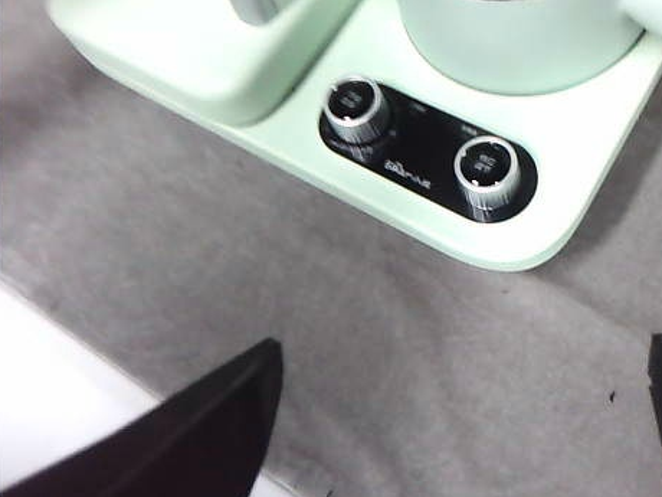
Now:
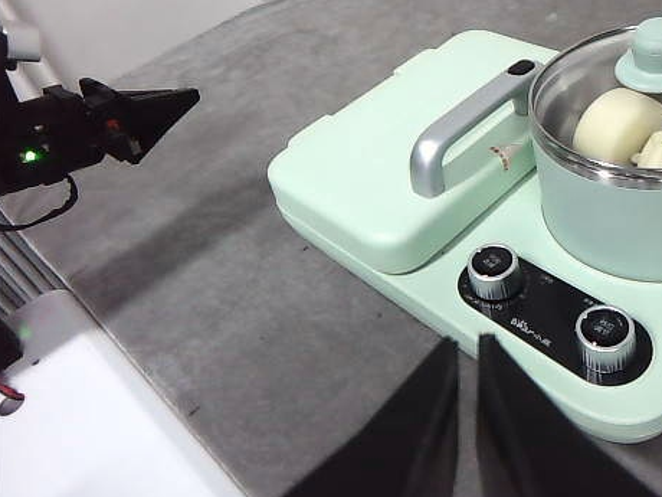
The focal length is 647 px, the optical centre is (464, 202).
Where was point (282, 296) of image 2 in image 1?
[120, 156]
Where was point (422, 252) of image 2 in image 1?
[268, 95]
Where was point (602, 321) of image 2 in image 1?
[482, 157]
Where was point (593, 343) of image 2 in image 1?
[475, 183]
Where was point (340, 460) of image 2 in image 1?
on the gripper
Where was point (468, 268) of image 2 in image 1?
[326, 112]
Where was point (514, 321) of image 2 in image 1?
[388, 165]
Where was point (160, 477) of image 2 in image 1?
[38, 381]
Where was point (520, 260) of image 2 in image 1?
[384, 89]
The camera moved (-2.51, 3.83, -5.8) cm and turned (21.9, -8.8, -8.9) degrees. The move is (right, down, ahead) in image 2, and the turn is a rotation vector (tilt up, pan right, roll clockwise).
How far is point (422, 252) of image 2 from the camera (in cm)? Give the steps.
Match in image 1: (268, 95)
Lens distortion: small
Corrected for the turn = (268, 95) rotated by (-21.9, 8.8, 8.9) degrees = (372, 324)
Disparity in y = 324 − 252 = 72 px
Pixels from centre = 324 − 202 = 122 px
Depth = (focal length × move down − pixels from centre × move ahead) ÷ disparity = (647 × 3.83 − 122 × (-5.8)) ÷ 72 = (2478.01 − (-707.6)) ÷ 72 = 3185.61 ÷ 72 = 44.2 cm
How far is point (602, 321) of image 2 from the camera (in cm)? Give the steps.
Match in image 1: (482, 157)
Lens distortion: small
Corrected for the turn = (482, 157) rotated by (-21.9, 8.8, 8.9) degrees = (574, 424)
Disparity in y = 424 − 321 = 103 px
Pixels from centre = 424 − 202 = 222 px
Depth = (focal length × move down − pixels from centre × move ahead) ÷ disparity = (647 × 3.83 − 222 × (-5.8)) ÷ 103 = (2478.01 − (-1287.6)) ÷ 103 = 3765.61 ÷ 103 = 36.6 cm
